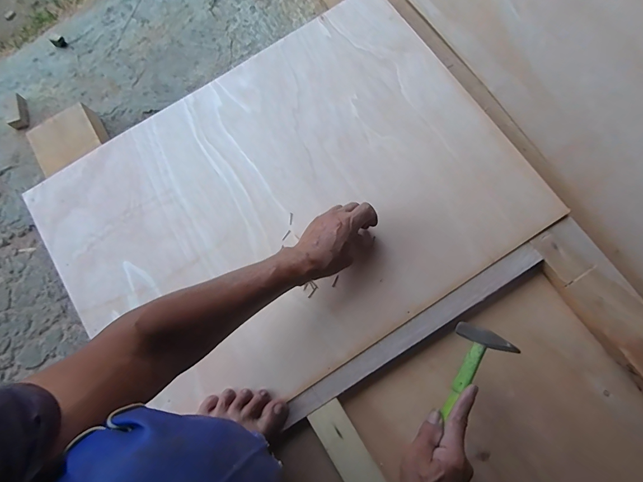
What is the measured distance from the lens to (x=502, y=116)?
651 mm

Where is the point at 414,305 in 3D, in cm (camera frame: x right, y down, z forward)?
(14.0, 9.9, 54.6)

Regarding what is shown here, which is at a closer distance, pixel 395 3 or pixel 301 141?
pixel 301 141

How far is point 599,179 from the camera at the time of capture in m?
0.671

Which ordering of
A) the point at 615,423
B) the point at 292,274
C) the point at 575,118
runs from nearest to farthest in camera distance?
1. the point at 292,274
2. the point at 615,423
3. the point at 575,118

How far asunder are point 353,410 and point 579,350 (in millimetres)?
351

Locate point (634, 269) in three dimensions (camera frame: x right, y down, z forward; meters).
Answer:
(0.496, 0.046, 0.578)

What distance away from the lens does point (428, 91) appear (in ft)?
2.049

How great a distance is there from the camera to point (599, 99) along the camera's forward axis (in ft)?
2.249

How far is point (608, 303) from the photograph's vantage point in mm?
524

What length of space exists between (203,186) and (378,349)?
386 mm

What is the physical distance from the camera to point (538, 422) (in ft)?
1.726

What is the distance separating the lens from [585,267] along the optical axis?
54.5 centimetres

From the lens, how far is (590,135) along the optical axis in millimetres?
681

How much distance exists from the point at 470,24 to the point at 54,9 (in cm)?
105.6

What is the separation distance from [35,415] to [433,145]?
59.4 cm

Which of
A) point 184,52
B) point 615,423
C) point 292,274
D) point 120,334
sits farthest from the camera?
point 184,52

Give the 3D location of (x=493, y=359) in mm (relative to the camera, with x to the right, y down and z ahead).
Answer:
(267, 185, 561)

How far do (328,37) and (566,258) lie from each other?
0.542 metres

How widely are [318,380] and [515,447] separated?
301 millimetres

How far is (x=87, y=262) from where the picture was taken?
1.970 feet

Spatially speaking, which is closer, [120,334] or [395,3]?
[120,334]
